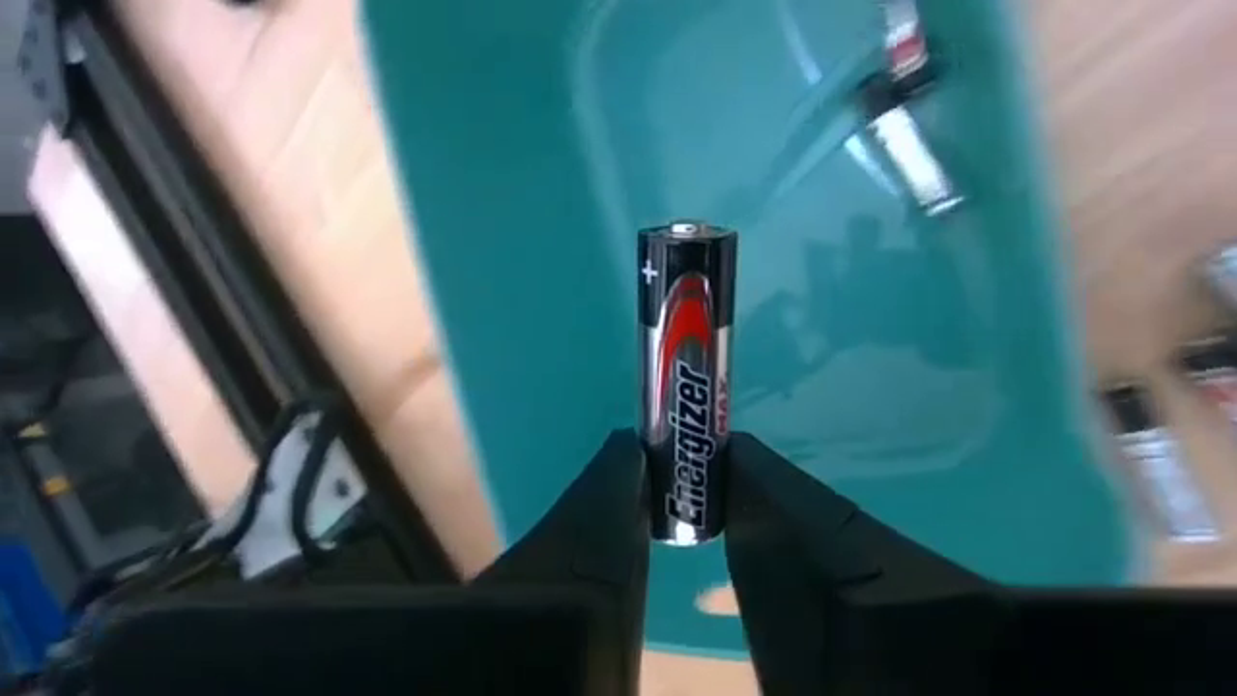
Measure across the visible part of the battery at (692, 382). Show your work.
Real size: about 1.3 cm
Edge pixels: (640, 382), (727, 382)
Size in the image = 727 - 640 = 87 px
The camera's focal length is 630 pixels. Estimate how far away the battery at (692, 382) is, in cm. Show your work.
Depth = focal length * real size / size in the image = 630 * 1.3 / 87 = 9.4 cm
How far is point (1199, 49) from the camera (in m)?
0.14
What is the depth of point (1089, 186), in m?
0.16
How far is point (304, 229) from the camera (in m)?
0.32
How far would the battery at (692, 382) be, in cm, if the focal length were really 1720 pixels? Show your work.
Depth = focal length * real size / size in the image = 1720 * 1.3 / 87 = 25.7 cm
